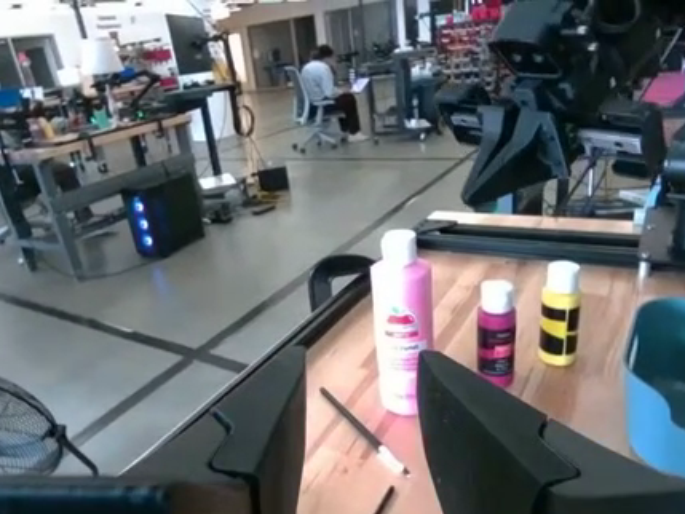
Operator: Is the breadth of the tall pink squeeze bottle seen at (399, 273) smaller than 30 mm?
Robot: No
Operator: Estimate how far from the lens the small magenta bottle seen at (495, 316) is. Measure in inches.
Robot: 17.8 in
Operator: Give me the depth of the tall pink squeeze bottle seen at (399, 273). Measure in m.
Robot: 0.411 m
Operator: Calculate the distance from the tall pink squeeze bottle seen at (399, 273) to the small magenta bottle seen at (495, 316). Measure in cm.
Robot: 10.5 cm
